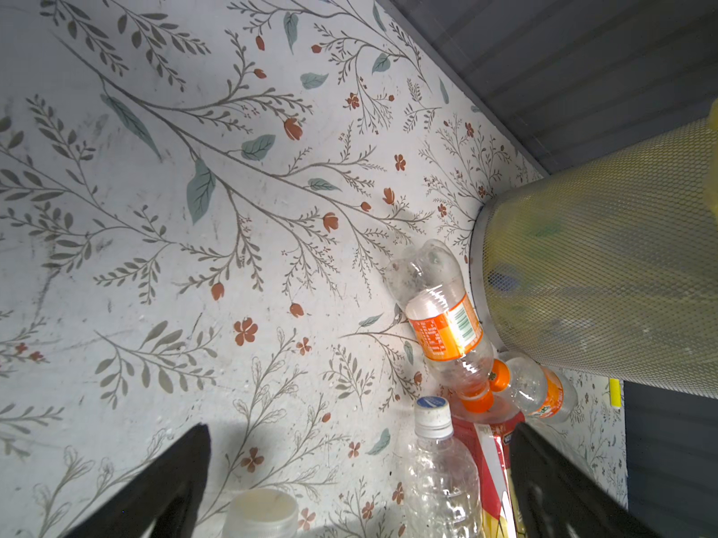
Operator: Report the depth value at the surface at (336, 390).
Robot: Somewhere near 243 mm.
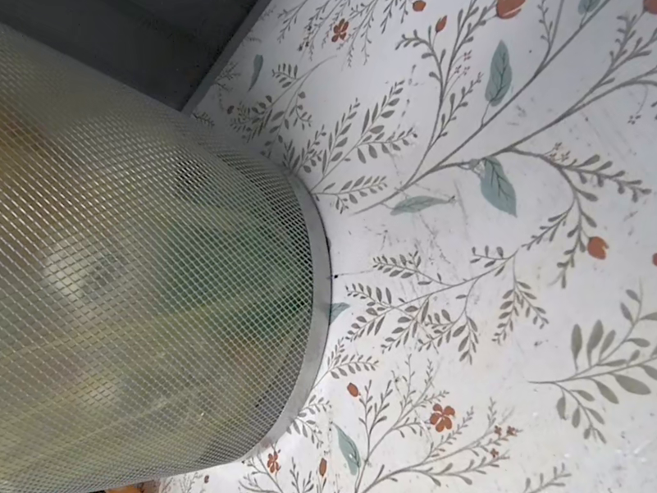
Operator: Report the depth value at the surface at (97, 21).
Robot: Somewhere near 479 mm.
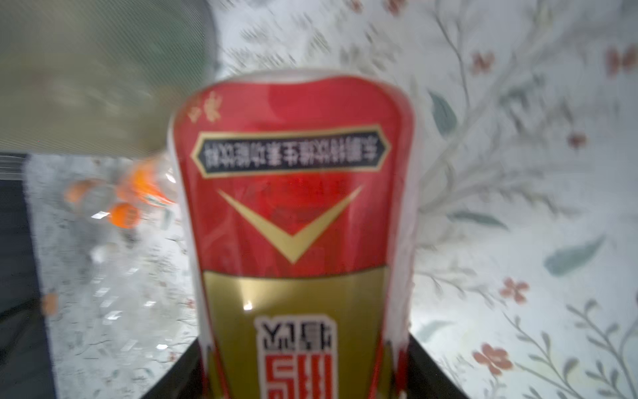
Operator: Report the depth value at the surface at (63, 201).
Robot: Somewhere near 496 mm.
